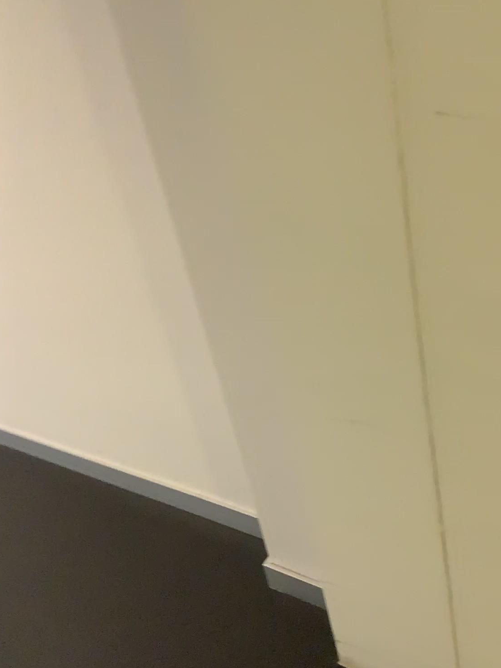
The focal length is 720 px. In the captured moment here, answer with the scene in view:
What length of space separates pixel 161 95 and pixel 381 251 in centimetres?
50

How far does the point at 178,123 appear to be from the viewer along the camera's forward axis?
1210mm

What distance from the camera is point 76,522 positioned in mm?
2167

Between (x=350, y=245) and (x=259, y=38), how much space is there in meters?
0.28

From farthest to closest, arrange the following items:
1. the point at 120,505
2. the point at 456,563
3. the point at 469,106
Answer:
the point at 120,505
the point at 456,563
the point at 469,106

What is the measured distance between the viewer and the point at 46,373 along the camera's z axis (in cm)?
220

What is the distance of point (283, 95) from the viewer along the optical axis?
0.91 metres

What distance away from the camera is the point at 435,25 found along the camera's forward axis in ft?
2.49

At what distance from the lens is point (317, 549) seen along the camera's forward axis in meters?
1.38

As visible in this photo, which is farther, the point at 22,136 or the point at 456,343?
the point at 22,136

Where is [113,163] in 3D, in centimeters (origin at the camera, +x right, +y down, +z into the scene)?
(-28, -35, 154)

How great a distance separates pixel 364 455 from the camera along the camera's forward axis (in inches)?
45.7

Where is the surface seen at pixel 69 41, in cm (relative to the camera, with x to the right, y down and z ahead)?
(-35, -56, 144)

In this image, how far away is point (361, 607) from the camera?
1.39 metres

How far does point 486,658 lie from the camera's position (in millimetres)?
1234

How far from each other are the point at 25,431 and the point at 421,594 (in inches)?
64.9

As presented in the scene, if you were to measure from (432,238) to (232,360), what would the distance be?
626 mm

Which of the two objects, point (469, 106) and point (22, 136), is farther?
point (22, 136)

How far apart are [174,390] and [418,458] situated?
2.86 feet

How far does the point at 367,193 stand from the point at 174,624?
1.26 metres

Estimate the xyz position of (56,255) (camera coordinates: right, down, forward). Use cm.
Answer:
(-49, -20, 185)

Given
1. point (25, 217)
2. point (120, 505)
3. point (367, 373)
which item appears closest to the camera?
point (367, 373)

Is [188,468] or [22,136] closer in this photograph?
[22,136]
